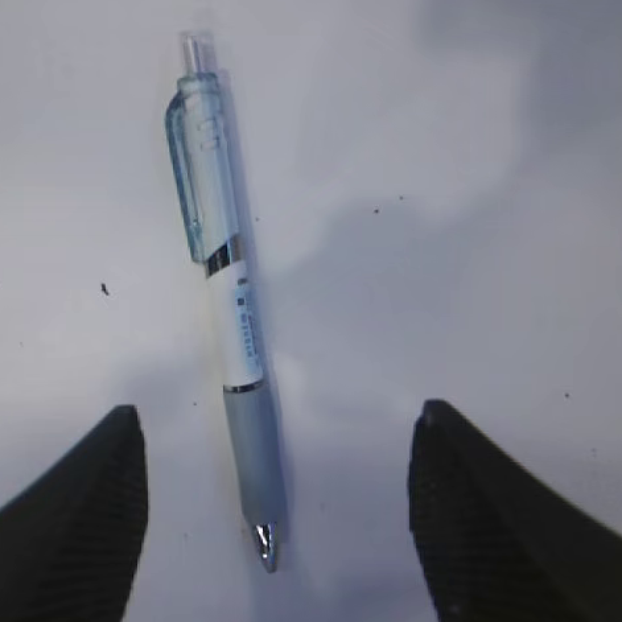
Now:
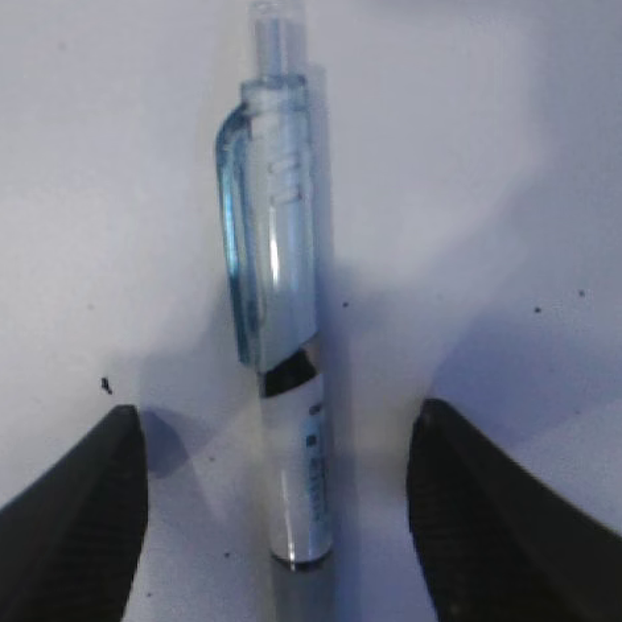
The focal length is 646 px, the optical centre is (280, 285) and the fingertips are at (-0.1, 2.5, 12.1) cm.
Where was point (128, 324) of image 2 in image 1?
[112, 243]
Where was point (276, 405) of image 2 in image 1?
[216, 281]
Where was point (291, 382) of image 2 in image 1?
[223, 263]
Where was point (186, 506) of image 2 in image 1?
[164, 368]
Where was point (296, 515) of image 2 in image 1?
[235, 354]
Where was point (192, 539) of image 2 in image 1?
[169, 392]
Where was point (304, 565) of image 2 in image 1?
[245, 388]
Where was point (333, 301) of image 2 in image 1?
[248, 216]
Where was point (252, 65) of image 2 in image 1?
[183, 69]
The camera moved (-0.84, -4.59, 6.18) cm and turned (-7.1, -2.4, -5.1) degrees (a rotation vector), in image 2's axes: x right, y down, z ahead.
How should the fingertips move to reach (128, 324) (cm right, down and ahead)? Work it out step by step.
In image 1: (112, 243)
Lens distortion: small
With the camera's turn undone = (112, 243) rotated by (7.1, 2.4, 5.1) degrees = (146, 149)
Shift in y = 149 − 324 = -175 px
Pixels from centre = 149 − 285 = -136 px
Depth = (focal length × move down − pixels from centre × move ahead) / shift = (646 × (-4.59) − (-136) × 6.18) / (-175) = (-2965.14 − (-840.48)) / (-175) = -2124.66 / (-175) = 12.1 cm
Right of the camera = (x − centre x) × depth / focal length = (128 − 280) × 12.1 / 646 = -2.8 cm
Down from the camera = (y − centre y) × depth / focal length = (324 − 285) × 12.1 / 646 = 0.7 cm
From the fingertips = (right, down, depth) − fingertips = (-2.8, 0.7, 12.1) − (-0.1, 2.5, 12.1) = (-2.7, -1.8, 0.0) cm
Would closing now pinch that exact spot? maybe
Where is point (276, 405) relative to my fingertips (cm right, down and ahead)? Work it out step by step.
In image 1: (216, 281)
Lens distortion: small
With the camera's turn undone = (216, 281) rotated by (7.1, 2.4, 5.1) degrees = (247, 196)
Shift in y = 196 − 405 = -209 px
Pixels from centre = 196 − 285 = -89 px
Depth = (focal length × move down − pixels from centre × move ahead) / shift = (646 × (-4.59) − (-89) × 6.18) / (-209) = (-2965.14 − (-550.02)) / (-209) = -2415.12 / (-209) = 11.6 cm
Right of the camera = (x − centre x) × depth / focal length = (276 − 280) × 11.6 / 646 = -0.1 cm
Down from the camera = (y − centre y) × depth / focal length = (405 − 285) × 11.6 / 646 = 2.2 cm
From the fingertips = (right, down, depth) − fingertips = (-0.1, 2.2, 11.6) − (-0.1, 2.5, 12.1) = (0.0, -0.3, -0.5) cm
Would closing now pinch that exact spot? yes
